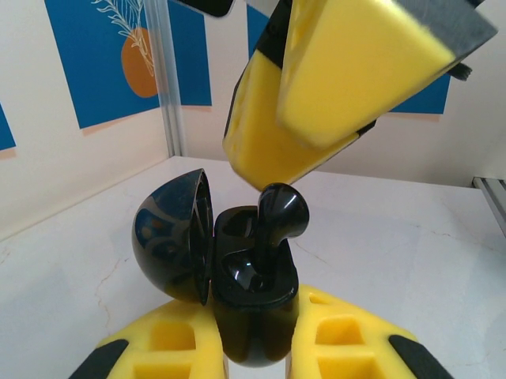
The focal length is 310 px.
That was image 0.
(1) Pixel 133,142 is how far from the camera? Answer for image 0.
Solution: That's 75.8 centimeters.
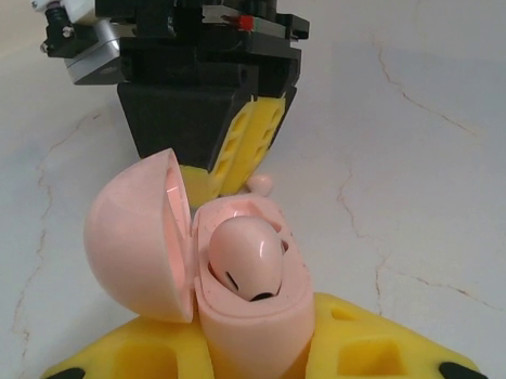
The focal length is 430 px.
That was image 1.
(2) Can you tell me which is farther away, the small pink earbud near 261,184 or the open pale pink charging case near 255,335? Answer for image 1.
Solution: The small pink earbud is the more distant one.
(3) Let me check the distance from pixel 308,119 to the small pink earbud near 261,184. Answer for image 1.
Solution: Close to 8.1 centimeters.
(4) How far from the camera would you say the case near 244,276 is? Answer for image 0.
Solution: 7.5 centimeters, roughly.
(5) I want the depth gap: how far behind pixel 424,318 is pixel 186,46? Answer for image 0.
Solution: About 46.1 centimeters.
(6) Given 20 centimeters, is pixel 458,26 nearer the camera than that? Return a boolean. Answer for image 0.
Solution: True
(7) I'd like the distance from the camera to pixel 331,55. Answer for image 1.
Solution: Pixel 331,55 sits about 37.4 centimeters away.
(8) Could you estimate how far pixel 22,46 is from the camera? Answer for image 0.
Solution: The depth is 51.0 centimeters.
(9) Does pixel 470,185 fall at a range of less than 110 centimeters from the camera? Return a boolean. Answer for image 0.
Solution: True
